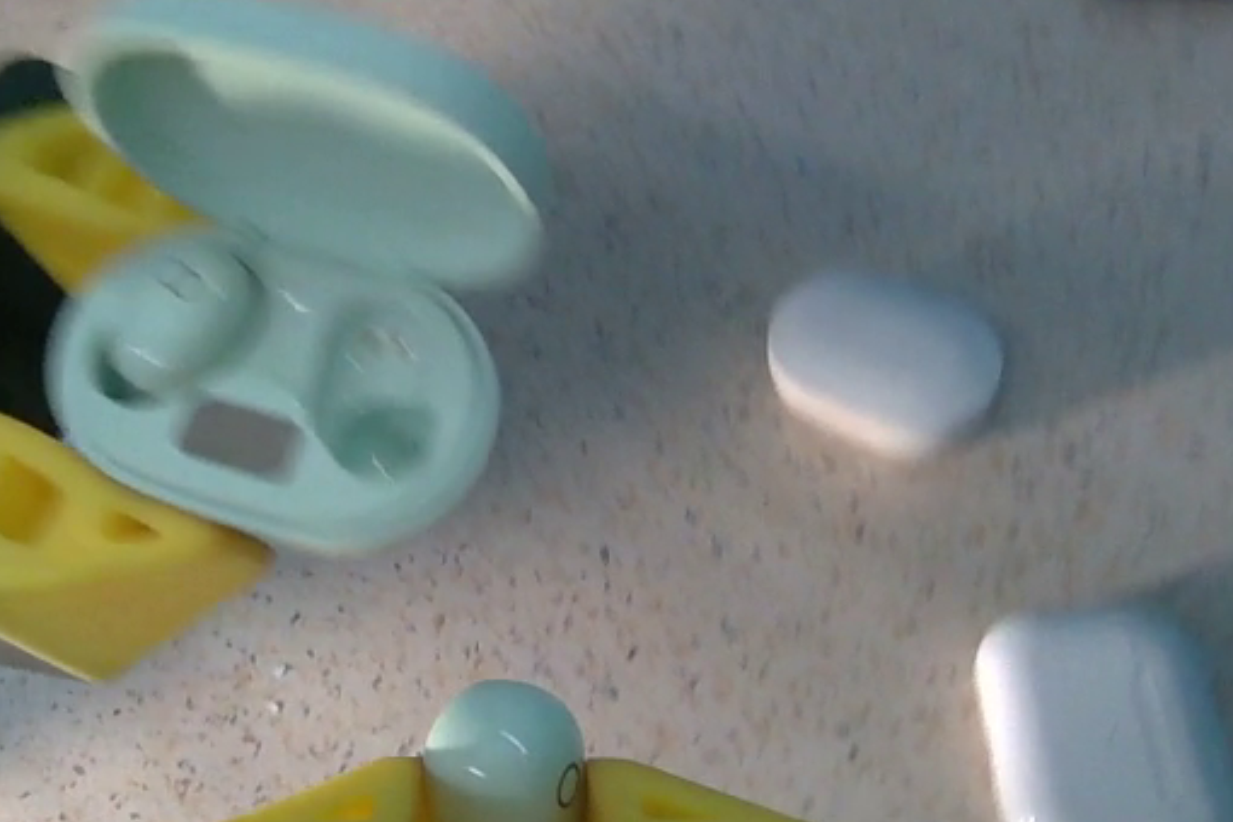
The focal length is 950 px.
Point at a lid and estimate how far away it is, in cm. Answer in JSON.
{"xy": [308, 126], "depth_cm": 11.2}
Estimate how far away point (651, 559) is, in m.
0.265
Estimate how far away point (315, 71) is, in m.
0.097
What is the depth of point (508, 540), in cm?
28.1
